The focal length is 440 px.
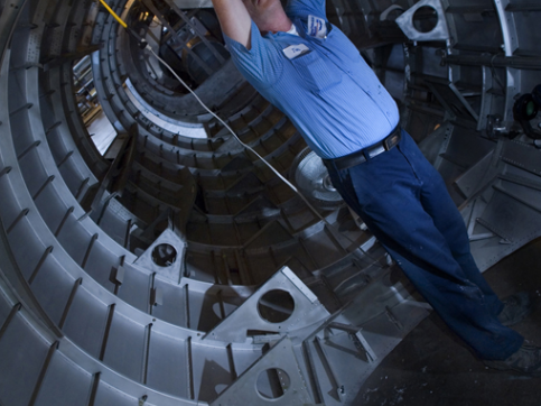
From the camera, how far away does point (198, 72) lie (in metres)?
9.10

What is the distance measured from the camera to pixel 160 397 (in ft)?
12.4

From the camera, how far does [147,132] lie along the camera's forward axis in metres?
7.77

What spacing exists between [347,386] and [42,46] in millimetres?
4684

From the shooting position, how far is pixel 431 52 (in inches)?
211

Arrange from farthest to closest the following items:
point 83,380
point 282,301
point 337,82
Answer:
point 282,301, point 83,380, point 337,82

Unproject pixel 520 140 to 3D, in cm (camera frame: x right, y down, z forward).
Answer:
(247, -63, 467)

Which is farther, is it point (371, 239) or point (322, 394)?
point (371, 239)

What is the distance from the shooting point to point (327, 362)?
14.5 ft

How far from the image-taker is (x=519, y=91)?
453cm

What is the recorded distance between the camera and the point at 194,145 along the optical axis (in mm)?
8422

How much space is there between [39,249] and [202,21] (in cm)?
710

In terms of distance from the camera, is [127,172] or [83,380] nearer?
[83,380]

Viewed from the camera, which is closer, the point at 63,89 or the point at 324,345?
the point at 324,345

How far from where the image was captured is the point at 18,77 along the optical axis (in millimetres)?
4110

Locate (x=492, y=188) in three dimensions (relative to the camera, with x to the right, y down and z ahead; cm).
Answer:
(231, -16, 492)

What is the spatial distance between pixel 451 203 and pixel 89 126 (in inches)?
284

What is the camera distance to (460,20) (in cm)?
477

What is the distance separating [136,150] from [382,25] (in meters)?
4.06

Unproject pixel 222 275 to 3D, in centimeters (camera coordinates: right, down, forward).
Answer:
(-62, 90, 561)

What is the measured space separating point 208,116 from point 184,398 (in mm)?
5886

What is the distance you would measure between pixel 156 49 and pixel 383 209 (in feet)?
27.8

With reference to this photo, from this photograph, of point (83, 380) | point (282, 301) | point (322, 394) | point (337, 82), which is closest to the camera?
point (337, 82)
